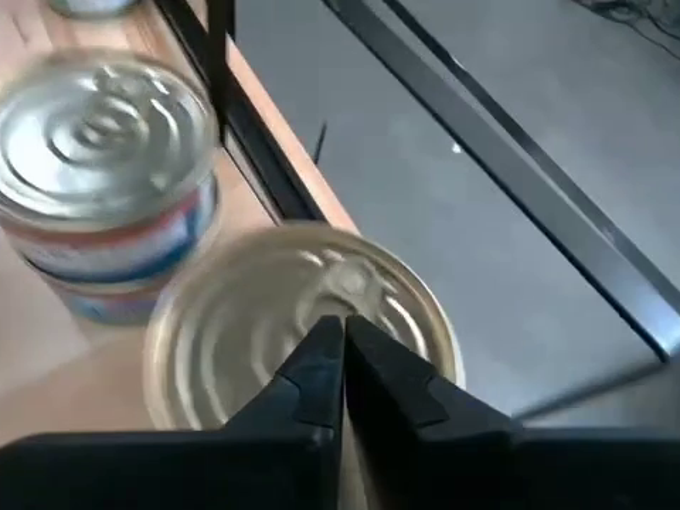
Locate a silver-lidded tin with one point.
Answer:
(301, 329)

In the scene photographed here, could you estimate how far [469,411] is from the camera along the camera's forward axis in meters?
0.06

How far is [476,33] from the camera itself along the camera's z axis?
79.79 inches

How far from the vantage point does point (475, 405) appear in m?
0.07

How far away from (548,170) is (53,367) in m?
1.70

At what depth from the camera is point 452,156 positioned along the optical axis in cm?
161.7

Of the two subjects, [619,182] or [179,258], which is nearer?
[179,258]

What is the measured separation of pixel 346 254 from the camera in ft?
0.47

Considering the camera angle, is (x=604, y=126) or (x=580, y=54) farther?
(x=580, y=54)

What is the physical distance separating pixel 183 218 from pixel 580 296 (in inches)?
57.54

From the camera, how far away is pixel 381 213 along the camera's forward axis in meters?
1.43

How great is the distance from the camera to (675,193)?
1.70m

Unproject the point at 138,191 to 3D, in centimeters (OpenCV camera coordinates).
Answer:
(-6.6, -2.1, 14.5)

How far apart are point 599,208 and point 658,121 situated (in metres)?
0.63

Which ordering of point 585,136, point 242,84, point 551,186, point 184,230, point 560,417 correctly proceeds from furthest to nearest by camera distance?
1. point 585,136
2. point 551,186
3. point 560,417
4. point 242,84
5. point 184,230

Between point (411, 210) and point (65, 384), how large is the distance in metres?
1.33

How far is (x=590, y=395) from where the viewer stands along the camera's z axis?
4.054 ft

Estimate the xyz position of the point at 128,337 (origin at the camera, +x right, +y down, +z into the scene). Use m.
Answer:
(-0.095, 0.037, 0.199)
